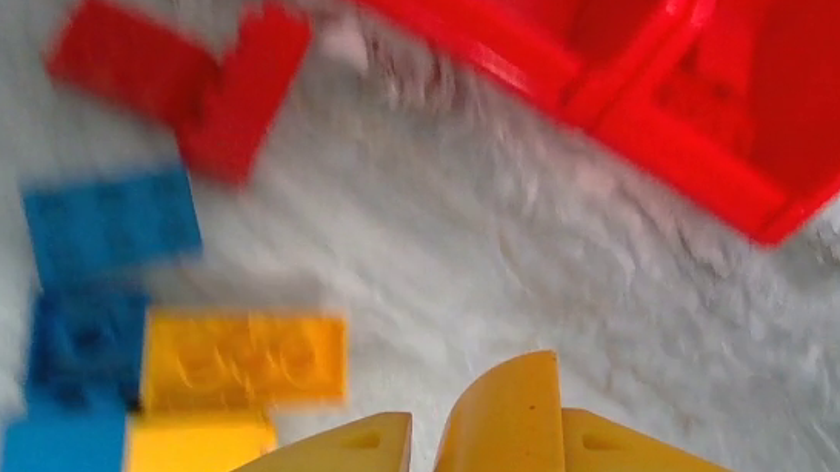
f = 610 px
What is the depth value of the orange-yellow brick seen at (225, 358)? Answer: 20.0 cm
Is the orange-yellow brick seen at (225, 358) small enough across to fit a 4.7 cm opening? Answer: yes
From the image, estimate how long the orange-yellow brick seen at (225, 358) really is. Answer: 6.4 cm
